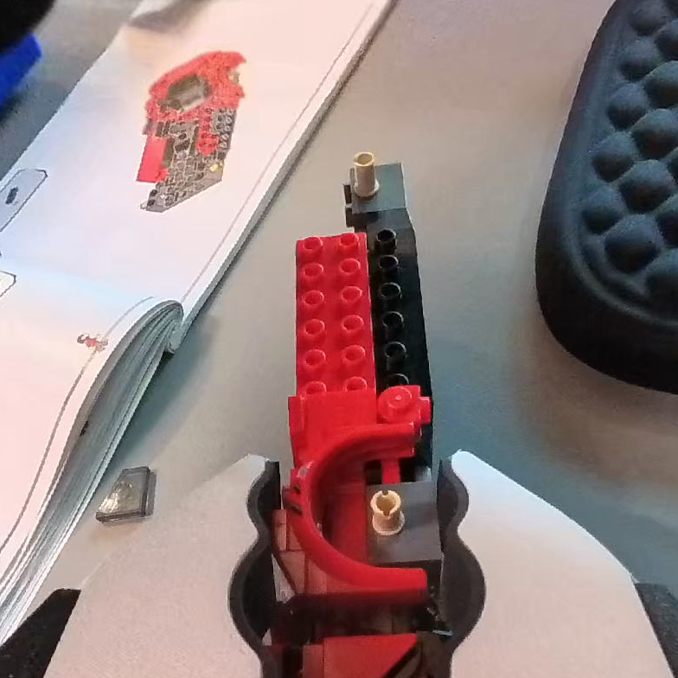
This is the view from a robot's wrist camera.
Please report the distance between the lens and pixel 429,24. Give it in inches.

Approximately 12.8 in.

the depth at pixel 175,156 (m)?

Approximately 0.308 m.

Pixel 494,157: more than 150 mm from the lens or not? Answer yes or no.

Yes.

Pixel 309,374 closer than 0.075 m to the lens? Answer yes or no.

No.

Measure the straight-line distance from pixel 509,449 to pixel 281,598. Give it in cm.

Approximately 9.9 cm.

